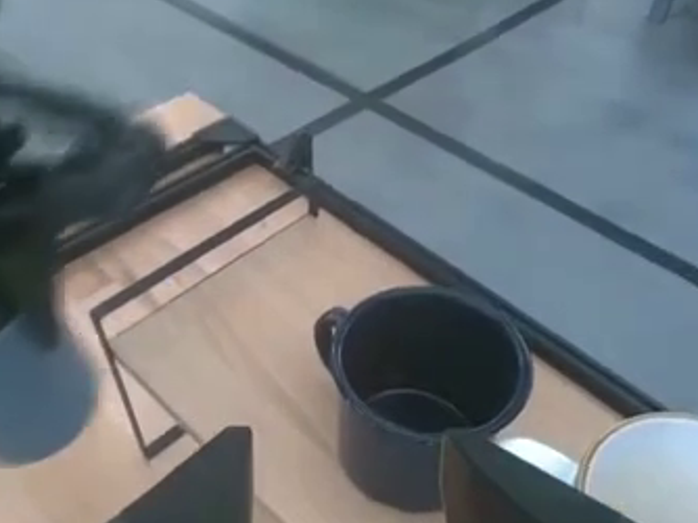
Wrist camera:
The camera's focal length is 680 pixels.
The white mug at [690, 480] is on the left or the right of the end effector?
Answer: right
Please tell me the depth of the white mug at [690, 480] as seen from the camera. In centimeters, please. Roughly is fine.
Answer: 27
